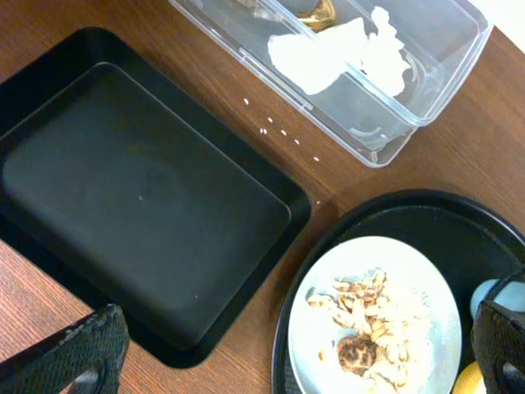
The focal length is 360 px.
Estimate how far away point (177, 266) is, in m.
0.328
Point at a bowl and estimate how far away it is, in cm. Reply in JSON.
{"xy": [370, 254], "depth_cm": 37.3}
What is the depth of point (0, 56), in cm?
33.1
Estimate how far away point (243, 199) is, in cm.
36.1
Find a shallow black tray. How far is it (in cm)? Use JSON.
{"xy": [472, 244], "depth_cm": 42.7}
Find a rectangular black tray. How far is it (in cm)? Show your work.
Position in the image: (115, 183)
Endpoints: (50, 275), (187, 96)
Span in pixels = √((187 - 50)² + (275 - 96)²) = 225 px
Actual span ≈ 19.5 cm
Distance = focal length · actual span / span in pixels = 360 · 19.5 / 225 = 31.2 cm
